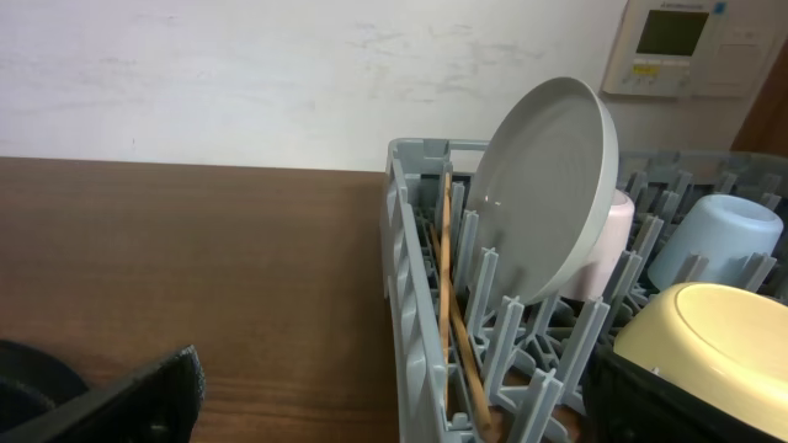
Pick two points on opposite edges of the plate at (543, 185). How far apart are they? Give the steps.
Actual size ≈ 18.2 cm
Edges: (492, 305), (589, 87)
Size in pixels = √((589 - 492)² + (305 - 87)²) = 239 px
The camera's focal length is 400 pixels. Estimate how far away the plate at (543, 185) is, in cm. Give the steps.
Distance = focal length · actual size / size in pixels = 400 · 18.2 / 239 = 30.5 cm
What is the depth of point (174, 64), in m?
0.539
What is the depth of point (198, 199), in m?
0.517
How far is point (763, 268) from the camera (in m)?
0.307
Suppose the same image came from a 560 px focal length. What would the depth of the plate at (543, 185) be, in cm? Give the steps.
Distance = focal length · actual size / size in pixels = 560 · 18.2 / 239 = 42.6 cm
